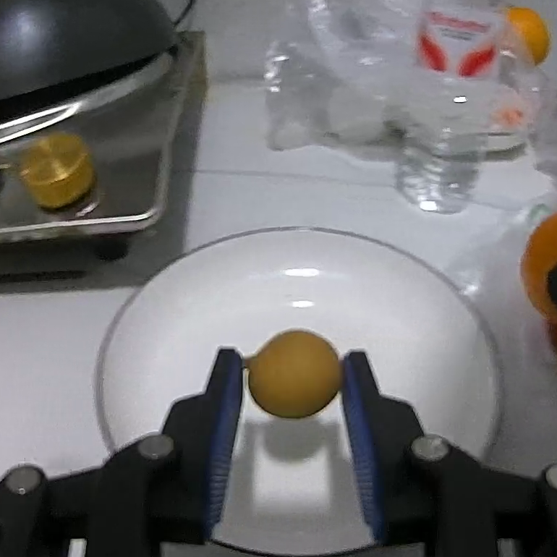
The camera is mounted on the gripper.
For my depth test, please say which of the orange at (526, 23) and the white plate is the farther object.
the orange
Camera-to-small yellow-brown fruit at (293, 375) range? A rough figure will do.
0.11 m
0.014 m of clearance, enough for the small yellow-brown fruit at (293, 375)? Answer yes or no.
no
